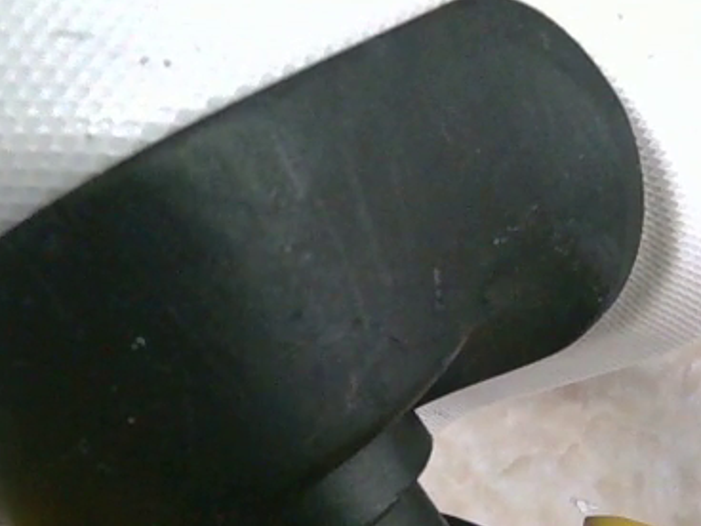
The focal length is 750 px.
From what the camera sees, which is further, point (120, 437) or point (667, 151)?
point (667, 151)

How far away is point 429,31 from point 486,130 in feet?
0.036

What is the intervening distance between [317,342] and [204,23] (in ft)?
0.090

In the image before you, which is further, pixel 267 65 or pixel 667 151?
pixel 667 151

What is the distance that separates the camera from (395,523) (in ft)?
0.249

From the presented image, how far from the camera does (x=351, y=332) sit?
0.065 metres

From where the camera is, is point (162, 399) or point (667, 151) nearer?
point (162, 399)

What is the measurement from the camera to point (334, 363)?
0.211 ft

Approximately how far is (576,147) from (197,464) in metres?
0.051

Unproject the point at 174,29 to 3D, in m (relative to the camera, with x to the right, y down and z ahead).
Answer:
(-0.014, -0.018, 0.060)

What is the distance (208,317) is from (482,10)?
0.042 m

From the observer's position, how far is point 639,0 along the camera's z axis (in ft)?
0.300

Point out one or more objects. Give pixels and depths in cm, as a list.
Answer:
- wheel housing (279, 298): 6.2 cm

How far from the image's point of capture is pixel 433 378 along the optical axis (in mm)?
72

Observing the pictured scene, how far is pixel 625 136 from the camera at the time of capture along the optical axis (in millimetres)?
85

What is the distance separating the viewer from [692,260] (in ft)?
0.312

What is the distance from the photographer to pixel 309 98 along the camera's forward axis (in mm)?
63

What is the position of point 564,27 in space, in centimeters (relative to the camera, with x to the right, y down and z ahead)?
(2.4, -2.6, 8.3)
